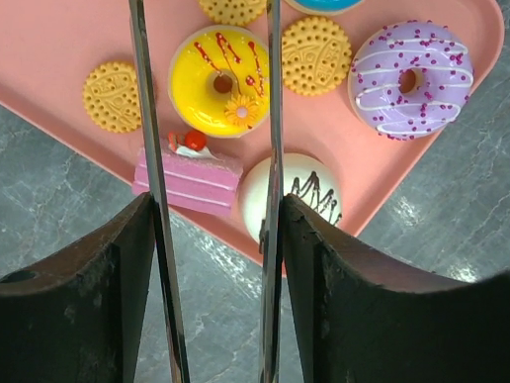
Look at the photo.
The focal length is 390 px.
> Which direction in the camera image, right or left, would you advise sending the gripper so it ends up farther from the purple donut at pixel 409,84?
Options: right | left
left
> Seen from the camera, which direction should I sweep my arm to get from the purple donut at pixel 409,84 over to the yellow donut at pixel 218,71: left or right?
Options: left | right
left
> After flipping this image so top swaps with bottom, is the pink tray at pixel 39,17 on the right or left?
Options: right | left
left
